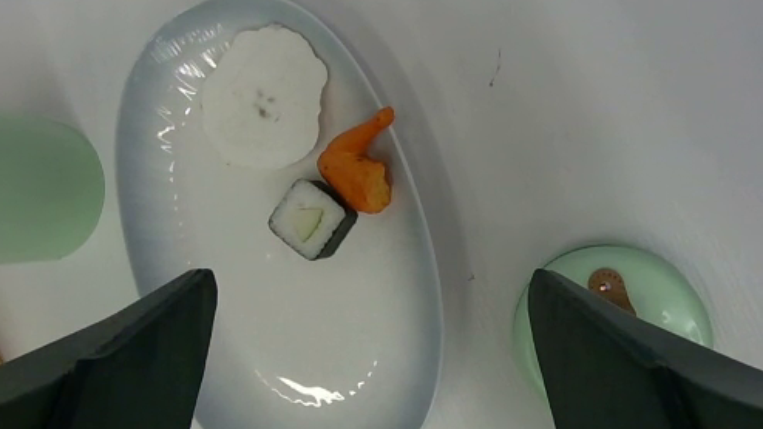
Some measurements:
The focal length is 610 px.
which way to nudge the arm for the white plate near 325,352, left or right Left
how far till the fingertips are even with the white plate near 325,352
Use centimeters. 9.8 cm
